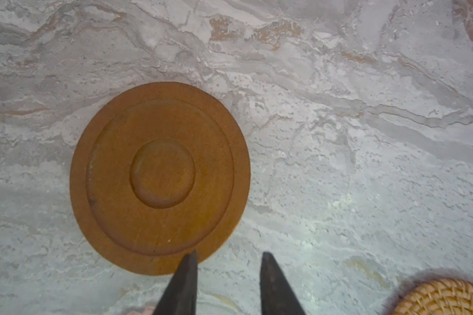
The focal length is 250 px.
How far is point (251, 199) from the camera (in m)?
0.171
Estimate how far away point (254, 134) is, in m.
0.179
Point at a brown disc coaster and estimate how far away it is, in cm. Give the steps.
Location: (159, 174)
Edges: (74, 213), (245, 141)
Apparent size = √((245 − 74)² + (213 − 141)²) = 186 px
Physical size ≈ 10.9 cm
Depth = focal length × physical size / apparent size = 250 × 10.9 / 186 = 14.7 cm
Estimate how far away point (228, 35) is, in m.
0.189
